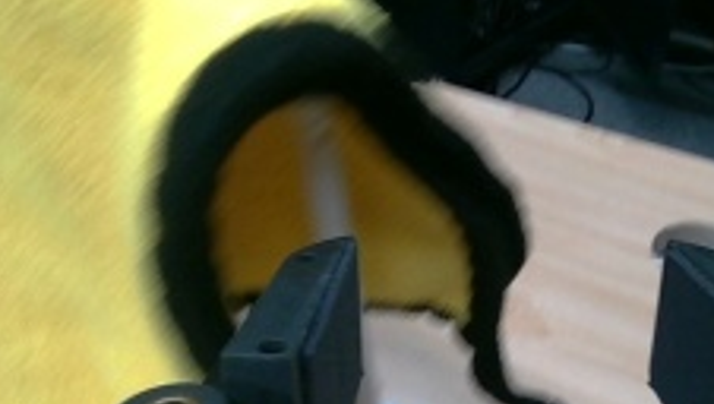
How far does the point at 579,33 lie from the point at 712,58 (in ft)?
1.201

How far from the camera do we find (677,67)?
1.771m

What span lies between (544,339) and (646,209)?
113mm

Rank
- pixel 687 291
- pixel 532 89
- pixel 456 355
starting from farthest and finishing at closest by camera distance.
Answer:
pixel 532 89, pixel 456 355, pixel 687 291

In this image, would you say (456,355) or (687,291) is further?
(456,355)

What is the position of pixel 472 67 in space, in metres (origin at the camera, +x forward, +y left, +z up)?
(1.694, -0.286, 0.326)

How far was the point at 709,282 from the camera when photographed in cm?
8.3

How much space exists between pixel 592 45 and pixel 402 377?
5.988ft

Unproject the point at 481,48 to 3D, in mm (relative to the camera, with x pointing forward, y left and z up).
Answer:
(1720, -314, 378)

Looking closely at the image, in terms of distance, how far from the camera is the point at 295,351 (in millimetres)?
71

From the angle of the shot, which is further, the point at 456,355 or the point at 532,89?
the point at 532,89

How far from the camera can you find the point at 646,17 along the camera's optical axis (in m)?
1.467

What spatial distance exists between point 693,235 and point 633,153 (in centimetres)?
8.1

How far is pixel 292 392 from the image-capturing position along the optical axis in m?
0.070

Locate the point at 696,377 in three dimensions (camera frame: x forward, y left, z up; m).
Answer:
(0.081, -0.043, -0.022)

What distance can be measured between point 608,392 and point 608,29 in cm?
159.4

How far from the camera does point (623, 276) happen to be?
31.6cm

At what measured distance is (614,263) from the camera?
32.5cm

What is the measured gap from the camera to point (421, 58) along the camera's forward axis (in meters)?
1.632

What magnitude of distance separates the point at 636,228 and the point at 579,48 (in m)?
1.700

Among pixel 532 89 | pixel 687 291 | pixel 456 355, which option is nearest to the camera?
pixel 687 291

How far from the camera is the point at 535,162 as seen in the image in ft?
1.316
